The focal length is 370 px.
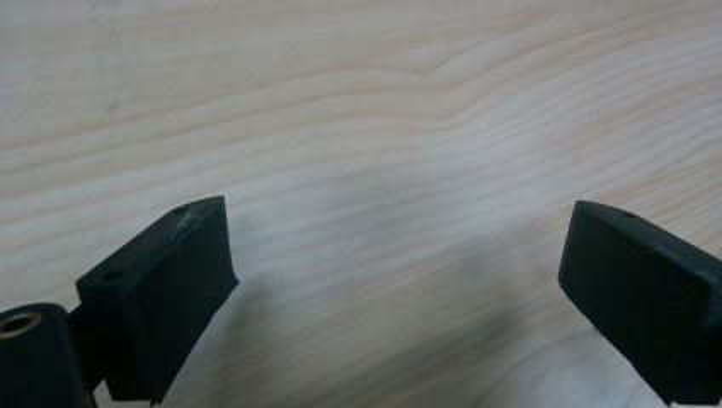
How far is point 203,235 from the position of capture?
3.19 inches

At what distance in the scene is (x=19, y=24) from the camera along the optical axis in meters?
0.154

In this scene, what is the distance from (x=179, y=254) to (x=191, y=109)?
0.277ft

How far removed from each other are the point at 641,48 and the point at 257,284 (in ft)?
0.633

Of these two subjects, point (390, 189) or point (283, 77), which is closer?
point (390, 189)

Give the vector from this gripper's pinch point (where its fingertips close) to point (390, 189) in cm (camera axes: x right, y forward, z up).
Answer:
(0.1, 1.3, 1.2)

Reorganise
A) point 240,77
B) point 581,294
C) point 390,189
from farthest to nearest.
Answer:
point 240,77, point 390,189, point 581,294

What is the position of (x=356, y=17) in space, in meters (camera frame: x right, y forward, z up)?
(-0.002, 0.167, 0.085)

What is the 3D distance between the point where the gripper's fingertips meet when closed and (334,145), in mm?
40

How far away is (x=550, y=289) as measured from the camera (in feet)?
0.369

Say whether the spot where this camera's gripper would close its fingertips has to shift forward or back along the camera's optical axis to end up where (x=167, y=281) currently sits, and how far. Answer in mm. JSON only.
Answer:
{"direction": "back", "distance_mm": 45}

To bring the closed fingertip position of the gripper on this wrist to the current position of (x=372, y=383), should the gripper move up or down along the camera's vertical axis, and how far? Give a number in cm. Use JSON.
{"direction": "down", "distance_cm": 4.1}

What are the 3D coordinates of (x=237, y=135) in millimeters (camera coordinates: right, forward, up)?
(-45, 133, 25)

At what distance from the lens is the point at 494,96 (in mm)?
149

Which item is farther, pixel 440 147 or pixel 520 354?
pixel 440 147

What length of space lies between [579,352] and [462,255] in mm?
42

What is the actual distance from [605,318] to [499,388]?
3.6 centimetres

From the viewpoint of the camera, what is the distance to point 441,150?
0.135 meters

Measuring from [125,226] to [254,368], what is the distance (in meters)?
0.061

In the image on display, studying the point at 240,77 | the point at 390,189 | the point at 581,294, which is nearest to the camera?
the point at 581,294

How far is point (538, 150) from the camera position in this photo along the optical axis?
0.137 metres

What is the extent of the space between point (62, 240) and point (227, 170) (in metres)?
0.053

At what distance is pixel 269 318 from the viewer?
105 millimetres

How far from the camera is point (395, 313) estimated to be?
0.352 ft

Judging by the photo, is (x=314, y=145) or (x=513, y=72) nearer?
(x=314, y=145)

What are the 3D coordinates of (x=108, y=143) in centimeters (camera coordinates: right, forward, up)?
(-8.9, 12.9, 2.1)

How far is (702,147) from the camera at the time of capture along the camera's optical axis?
142mm
